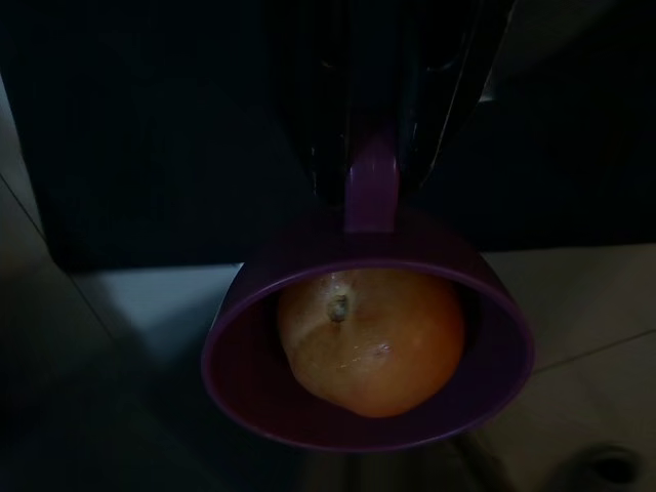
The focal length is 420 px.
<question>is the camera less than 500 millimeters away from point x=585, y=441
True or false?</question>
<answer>false</answer>
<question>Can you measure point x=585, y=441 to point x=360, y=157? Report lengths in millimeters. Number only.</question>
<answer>1047</answer>
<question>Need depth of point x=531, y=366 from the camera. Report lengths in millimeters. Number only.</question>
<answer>111</answer>
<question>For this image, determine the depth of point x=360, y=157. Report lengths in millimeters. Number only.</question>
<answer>77</answer>
